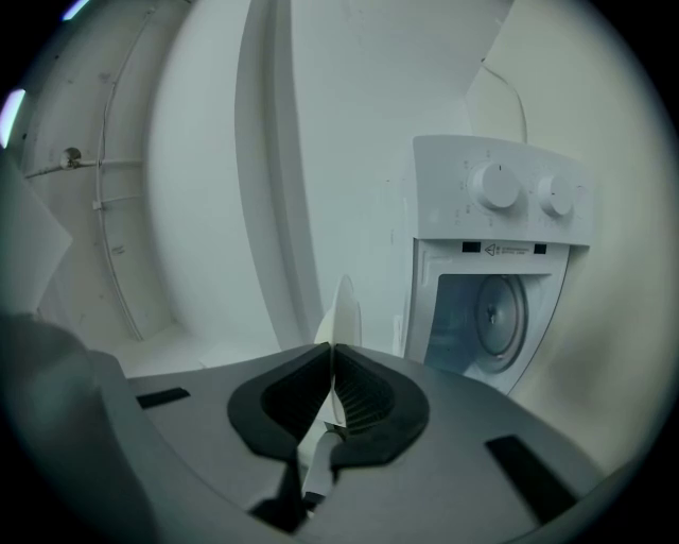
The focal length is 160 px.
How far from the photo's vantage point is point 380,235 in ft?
1.660

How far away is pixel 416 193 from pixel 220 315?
0.978 metres

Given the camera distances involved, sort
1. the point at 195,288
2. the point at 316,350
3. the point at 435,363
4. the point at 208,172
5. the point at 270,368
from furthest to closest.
the point at 195,288, the point at 208,172, the point at 435,363, the point at 316,350, the point at 270,368

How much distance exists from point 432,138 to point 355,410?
8.38 inches

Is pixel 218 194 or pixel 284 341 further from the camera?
pixel 284 341

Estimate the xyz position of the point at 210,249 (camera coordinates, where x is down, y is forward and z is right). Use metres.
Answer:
(-0.084, 0.578, -0.552)

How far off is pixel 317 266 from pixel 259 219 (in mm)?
278

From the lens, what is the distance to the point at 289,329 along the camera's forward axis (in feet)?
2.273

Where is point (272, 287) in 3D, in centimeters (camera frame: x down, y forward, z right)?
(7.3, 59.6, -26.1)

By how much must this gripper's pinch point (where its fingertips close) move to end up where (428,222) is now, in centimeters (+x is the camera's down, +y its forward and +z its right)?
(-9.4, 2.2, 8.6)

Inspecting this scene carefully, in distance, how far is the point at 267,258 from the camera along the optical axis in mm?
578

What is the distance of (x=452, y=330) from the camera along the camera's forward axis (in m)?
0.428

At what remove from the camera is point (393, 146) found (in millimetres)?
403

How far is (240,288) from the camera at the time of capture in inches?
22.93

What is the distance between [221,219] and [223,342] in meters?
0.795

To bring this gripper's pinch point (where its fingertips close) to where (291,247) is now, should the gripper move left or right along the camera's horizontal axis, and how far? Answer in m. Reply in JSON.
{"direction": "left", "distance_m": 0.187}

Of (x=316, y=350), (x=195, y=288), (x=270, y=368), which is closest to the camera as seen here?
(x=270, y=368)

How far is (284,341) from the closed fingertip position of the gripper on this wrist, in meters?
0.655

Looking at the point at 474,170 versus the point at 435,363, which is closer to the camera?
the point at 474,170

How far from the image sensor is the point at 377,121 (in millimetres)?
388

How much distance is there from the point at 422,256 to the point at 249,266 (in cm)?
54.0

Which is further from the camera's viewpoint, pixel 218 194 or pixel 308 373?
pixel 218 194

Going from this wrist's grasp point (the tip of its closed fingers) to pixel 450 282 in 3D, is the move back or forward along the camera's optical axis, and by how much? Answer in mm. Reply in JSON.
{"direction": "forward", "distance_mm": 298}

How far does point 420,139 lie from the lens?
0.108m

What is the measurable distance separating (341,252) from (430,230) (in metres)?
0.446

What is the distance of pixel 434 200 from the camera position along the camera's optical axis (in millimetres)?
121

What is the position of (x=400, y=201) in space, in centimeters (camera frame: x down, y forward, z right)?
(-20.6, 45.3, 18.8)
